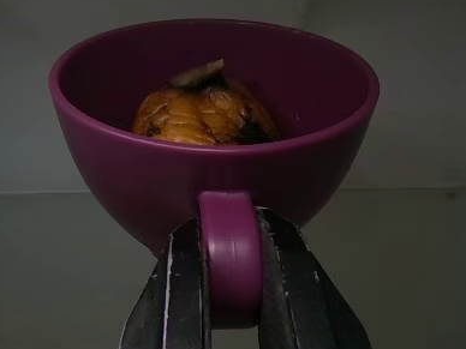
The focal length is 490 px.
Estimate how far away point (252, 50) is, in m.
0.192
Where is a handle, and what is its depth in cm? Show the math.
Pixel: (227, 212)
Edge pixels: (227, 191), (237, 328)
Size in the image = sqrt((237 - 227)^2 + (328 - 191)^2) = 137 px
Actual size ≈ 2.8 cm
Distance from the camera = focal length * actual size / size in the image = 490 * 2.8 / 137 = 10.0 cm
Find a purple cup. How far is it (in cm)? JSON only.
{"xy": [153, 182], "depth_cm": 11.1}
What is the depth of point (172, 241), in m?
0.088
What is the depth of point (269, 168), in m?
0.108
